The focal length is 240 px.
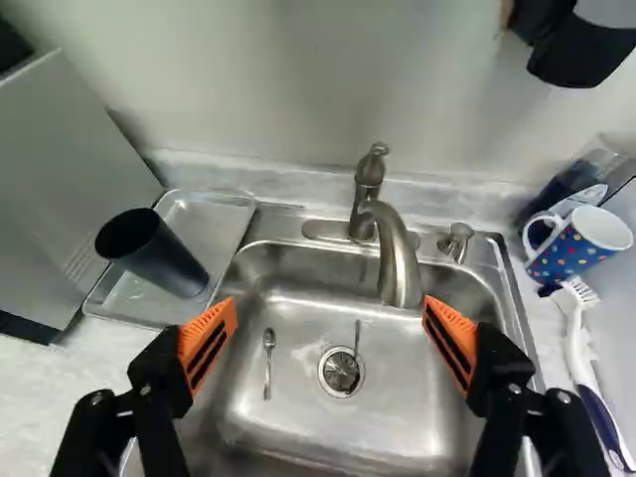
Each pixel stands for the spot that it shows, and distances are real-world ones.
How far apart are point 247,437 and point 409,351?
0.411 m

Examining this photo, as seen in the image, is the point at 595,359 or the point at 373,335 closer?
the point at 595,359

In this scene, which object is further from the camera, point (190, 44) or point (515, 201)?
point (515, 201)

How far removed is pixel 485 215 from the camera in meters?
0.520

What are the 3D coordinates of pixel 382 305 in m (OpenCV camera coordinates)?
(0.147, 0.152, 0.628)

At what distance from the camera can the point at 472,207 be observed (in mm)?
509

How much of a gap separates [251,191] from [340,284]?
1.052 ft

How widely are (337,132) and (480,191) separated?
1.021 ft

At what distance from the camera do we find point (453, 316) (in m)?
0.147

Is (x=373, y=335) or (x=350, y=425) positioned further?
(x=373, y=335)

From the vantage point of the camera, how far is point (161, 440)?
0.281 ft

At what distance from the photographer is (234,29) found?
344 millimetres

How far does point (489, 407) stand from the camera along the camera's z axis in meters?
0.097

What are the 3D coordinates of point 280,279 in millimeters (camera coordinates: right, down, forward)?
(-123, 86, 641)

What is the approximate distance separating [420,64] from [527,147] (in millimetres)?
249

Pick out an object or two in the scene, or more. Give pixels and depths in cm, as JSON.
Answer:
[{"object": "white brush", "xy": [575, 343], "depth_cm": 37.6}, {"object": "metal tray", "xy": [215, 219], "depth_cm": 56.3}, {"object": "blue dotted mug", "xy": [571, 244], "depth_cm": 36.8}, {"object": "sink", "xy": [288, 397], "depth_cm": 54.8}, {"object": "black cup", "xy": [154, 252], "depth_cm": 33.1}, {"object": "faucet", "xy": [397, 259], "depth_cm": 26.8}]

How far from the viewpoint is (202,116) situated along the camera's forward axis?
0.471 metres

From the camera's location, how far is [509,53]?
0.314 meters
